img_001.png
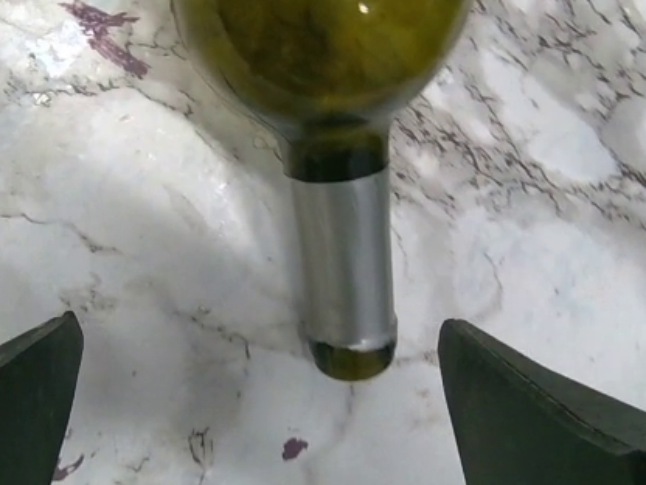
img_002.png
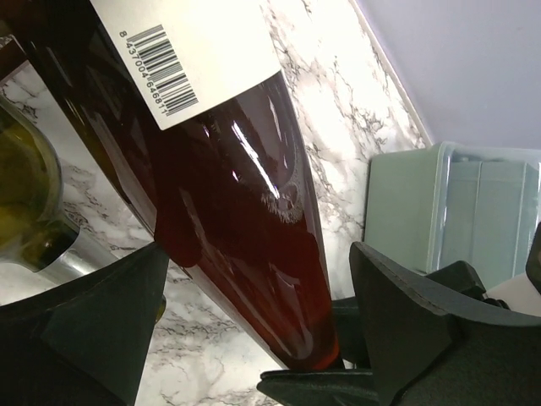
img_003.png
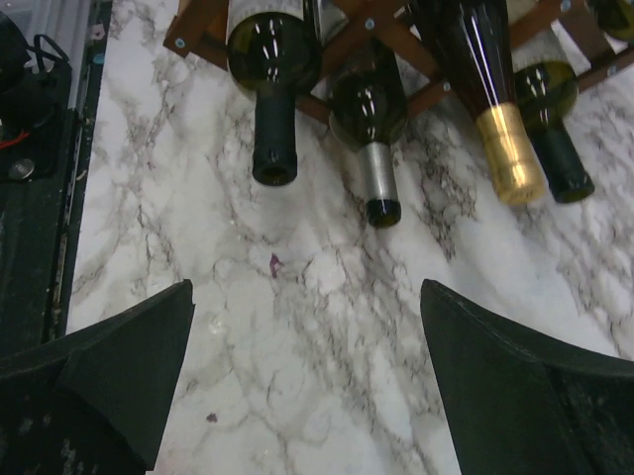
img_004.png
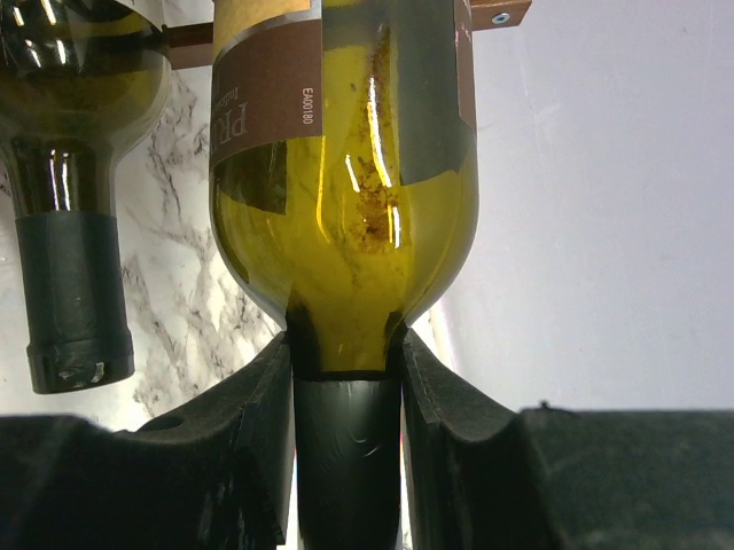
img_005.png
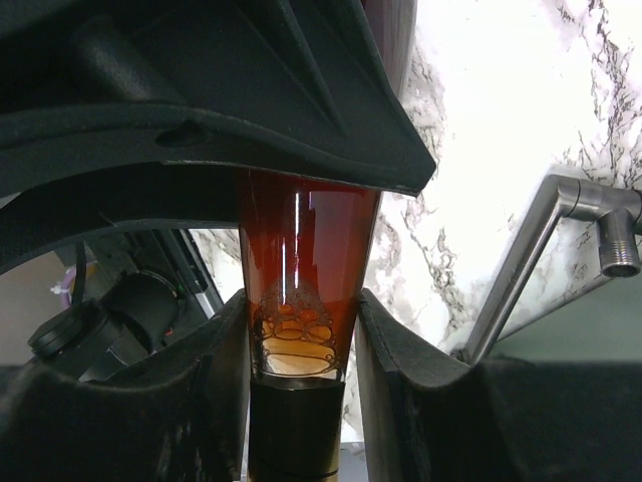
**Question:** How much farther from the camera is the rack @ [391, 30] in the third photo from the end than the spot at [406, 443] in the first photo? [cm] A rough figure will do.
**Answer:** 9 centimeters.

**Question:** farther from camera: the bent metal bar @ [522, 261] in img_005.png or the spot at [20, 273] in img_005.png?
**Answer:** The spot at [20, 273] in img_005.png.

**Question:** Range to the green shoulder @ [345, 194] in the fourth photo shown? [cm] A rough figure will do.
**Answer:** 10 centimeters.

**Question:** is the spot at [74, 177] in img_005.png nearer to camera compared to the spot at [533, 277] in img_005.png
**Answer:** Yes.

